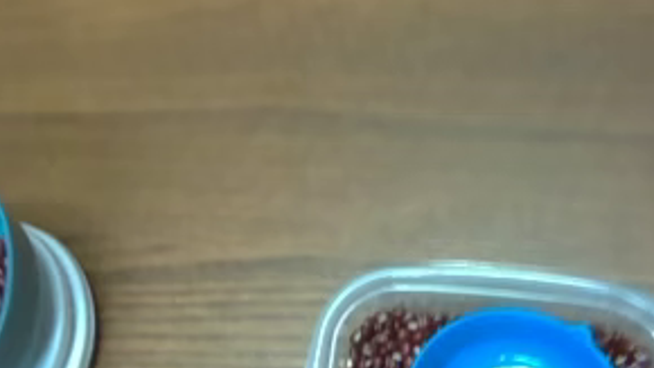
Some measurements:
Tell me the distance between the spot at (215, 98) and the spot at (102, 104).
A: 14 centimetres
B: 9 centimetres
B
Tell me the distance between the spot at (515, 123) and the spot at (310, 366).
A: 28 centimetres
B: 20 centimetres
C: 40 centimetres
B
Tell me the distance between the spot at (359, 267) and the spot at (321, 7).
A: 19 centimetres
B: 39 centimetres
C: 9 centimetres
A
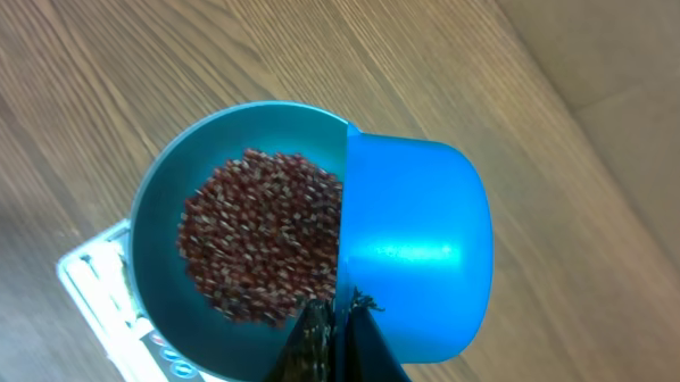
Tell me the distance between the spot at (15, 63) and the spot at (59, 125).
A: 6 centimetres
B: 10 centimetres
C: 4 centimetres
A
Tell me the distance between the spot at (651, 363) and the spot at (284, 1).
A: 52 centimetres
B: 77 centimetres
A
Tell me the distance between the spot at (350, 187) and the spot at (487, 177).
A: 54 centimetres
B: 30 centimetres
B
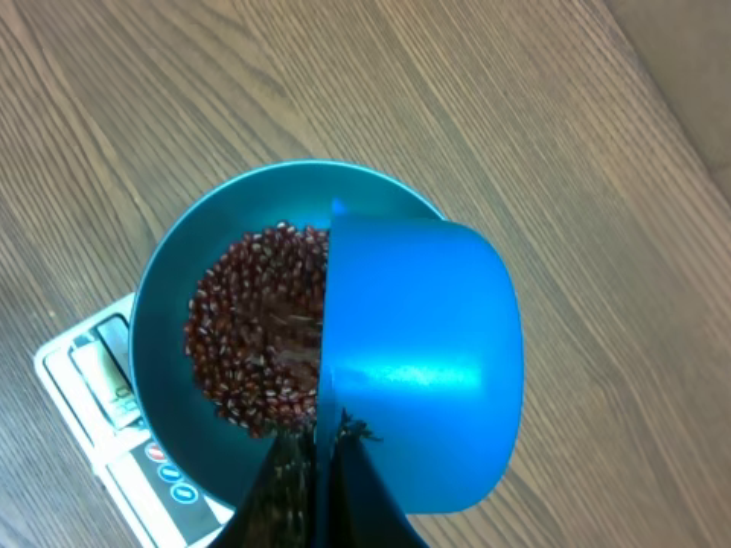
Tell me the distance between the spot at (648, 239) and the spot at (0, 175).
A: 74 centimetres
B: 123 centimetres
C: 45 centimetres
C
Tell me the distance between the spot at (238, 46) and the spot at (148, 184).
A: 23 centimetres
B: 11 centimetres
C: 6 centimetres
B
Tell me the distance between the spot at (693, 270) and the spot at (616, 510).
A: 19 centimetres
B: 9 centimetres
A
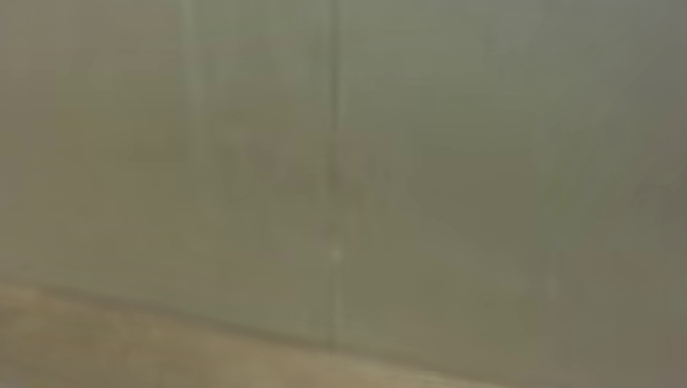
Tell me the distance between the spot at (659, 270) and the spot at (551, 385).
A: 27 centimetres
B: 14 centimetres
B
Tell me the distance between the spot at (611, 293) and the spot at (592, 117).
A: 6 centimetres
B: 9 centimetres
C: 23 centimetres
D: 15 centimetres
D
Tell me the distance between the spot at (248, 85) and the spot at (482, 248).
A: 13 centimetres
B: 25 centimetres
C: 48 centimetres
B
